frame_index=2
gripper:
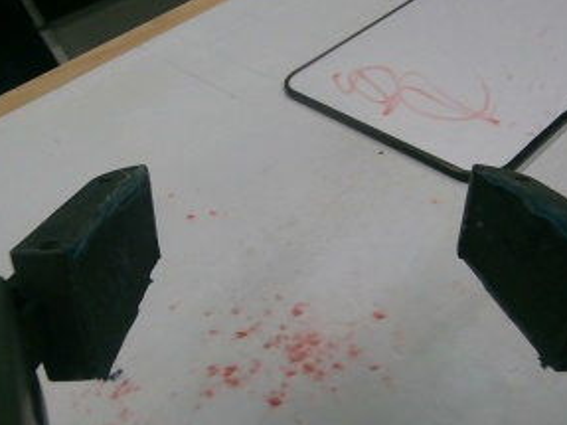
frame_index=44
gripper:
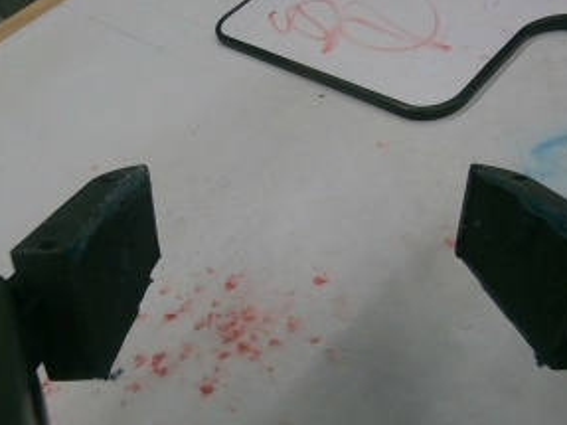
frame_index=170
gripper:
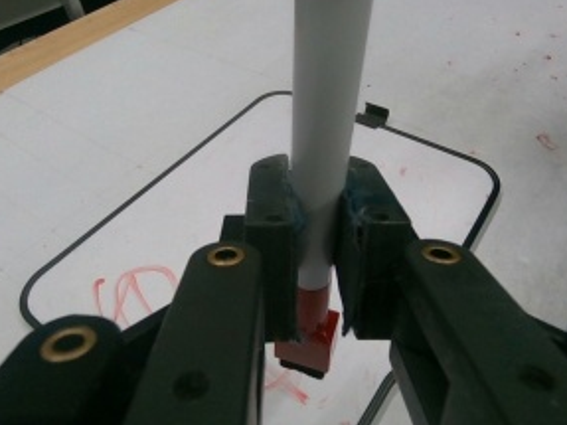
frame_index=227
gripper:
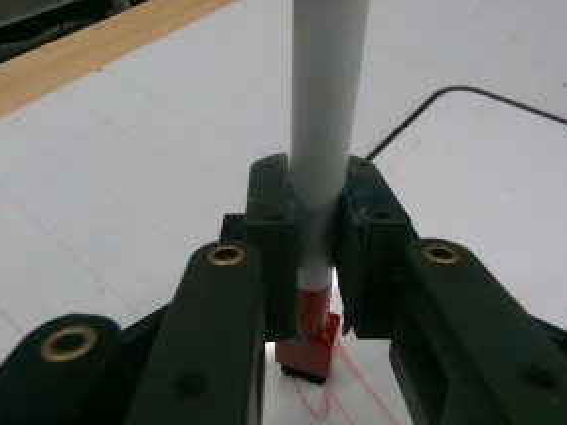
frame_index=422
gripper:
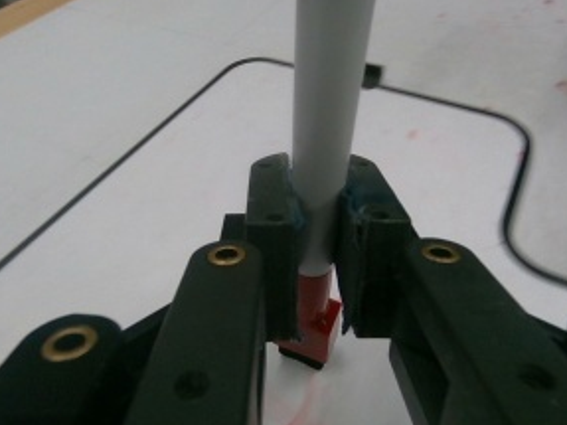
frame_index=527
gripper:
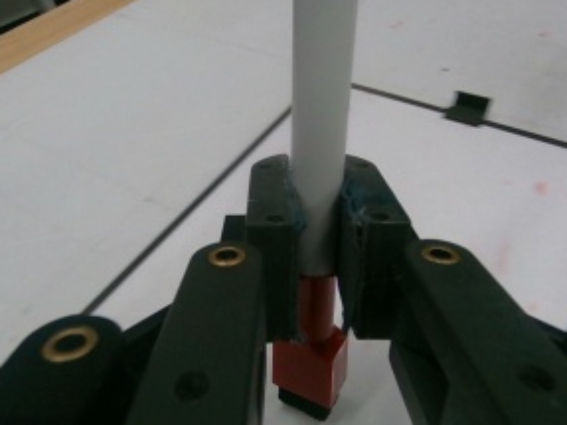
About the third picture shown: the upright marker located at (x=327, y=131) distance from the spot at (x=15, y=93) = 31.8cm
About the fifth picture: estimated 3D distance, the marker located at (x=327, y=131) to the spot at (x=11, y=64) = 27.0cm
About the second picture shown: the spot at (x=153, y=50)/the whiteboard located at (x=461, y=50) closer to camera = the whiteboard located at (x=461, y=50)
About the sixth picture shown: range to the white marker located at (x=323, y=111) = 8.6cm
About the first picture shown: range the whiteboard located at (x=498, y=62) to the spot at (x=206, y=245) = 20.4cm
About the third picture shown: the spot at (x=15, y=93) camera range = 31.7cm
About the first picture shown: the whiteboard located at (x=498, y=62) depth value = 25.7cm
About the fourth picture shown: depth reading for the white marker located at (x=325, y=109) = 8.4cm
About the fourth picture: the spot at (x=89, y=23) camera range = 151.2cm
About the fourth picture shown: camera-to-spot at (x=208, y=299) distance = 6.5cm
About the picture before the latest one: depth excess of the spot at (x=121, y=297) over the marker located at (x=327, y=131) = 6.1cm
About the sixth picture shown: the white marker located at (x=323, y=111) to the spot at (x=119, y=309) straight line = 9.6cm
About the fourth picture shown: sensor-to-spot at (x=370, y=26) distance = 29.1cm
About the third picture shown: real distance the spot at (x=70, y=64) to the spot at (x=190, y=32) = 10.1cm
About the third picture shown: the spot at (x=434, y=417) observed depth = 6.9cm
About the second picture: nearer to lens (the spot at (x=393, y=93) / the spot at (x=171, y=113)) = the spot at (x=393, y=93)
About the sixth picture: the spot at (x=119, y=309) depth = 13.9cm
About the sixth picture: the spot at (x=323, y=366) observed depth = 10.0cm
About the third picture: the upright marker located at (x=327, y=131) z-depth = 8.6cm
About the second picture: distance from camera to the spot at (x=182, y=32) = 27.4cm
